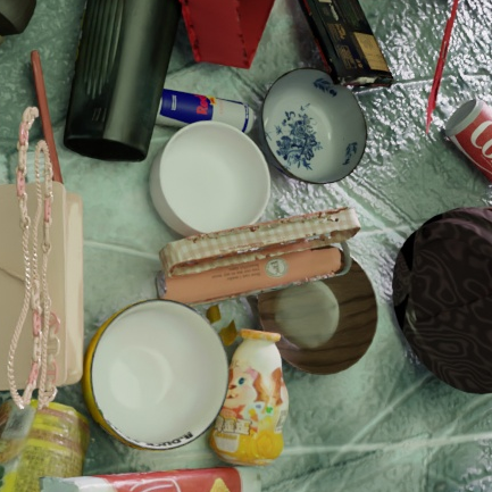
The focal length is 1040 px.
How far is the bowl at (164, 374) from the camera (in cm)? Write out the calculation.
Edges: (155, 299), (155, 449)
Physical span ≈ 12.1 cm
Apparent span = 449 − 299 = 150 px
Depth = focal length × physical span ÷ apparent span = 1040 × 12.1 ÷ 150 = 83.9 cm
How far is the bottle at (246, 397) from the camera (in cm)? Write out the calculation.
Edges: (266, 331), (243, 466)
Physical span ≈ 11.5 cm
Apparent span = √((266 − 243)² + (466 − 331)²) = 137 px
Depth = focal length × physical span ÷ apparent span = 1040 × 11.5 ÷ 137 = 87.3 cm
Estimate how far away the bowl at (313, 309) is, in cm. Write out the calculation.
Edges: (259, 328), (372, 285)
Physical span ≈ 10.9 cm
Apparent span = √((372 − 259)² + (328 − 285)²) = 121 px
Depth = focal length × physical span ÷ apparent span = 1040 × 10.9 ÷ 121 = 93.7 cm
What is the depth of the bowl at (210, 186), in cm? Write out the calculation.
Edges: (148, 180), (271, 180)
Physical span ≈ 10.8 cm
Apparent span = 271 − 148 = 123 px
Depth = focal length × physical span ÷ apparent span = 1040 × 10.8 ÷ 123 = 91.3 cm
